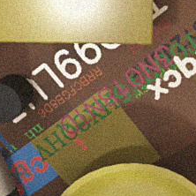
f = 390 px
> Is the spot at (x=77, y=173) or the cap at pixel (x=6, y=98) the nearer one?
The cap at pixel (x=6, y=98).
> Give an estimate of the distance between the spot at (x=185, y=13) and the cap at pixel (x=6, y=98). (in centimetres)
About 8.0 cm.
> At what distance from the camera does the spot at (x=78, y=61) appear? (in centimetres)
About 17.1 cm.
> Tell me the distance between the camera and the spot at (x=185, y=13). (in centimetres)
About 16.0 cm.
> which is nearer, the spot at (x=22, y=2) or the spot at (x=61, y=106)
The spot at (x=22, y=2).
